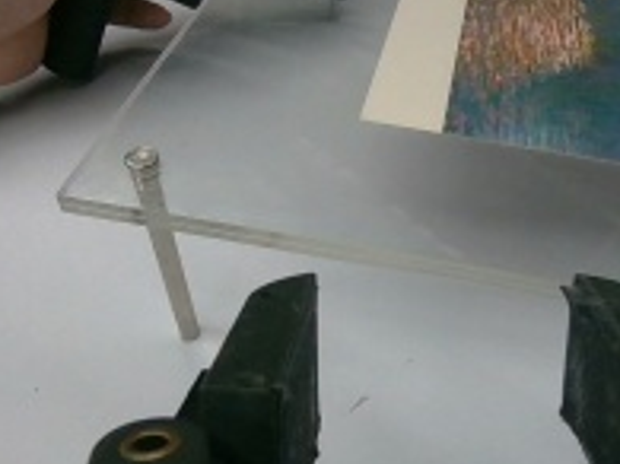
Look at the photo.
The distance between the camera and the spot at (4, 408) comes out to 8.2 in.
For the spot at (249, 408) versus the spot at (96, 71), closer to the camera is the spot at (249, 408).
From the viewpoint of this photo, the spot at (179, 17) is 15.9 in away.
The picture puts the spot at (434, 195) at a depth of 5.6 in.
